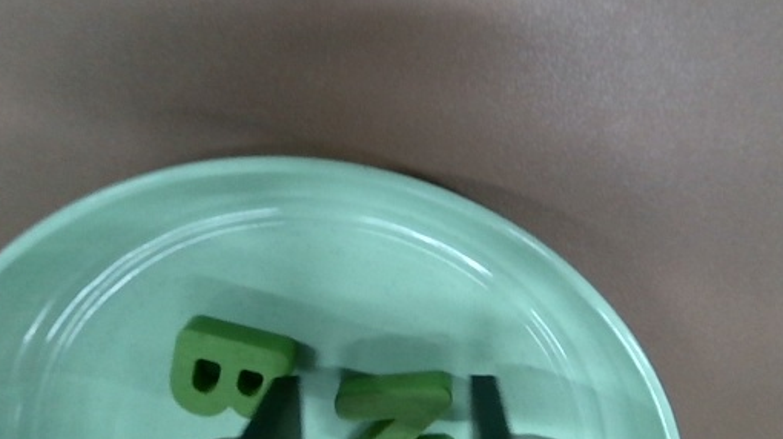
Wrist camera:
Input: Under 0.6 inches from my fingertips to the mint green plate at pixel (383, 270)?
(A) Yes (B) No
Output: B
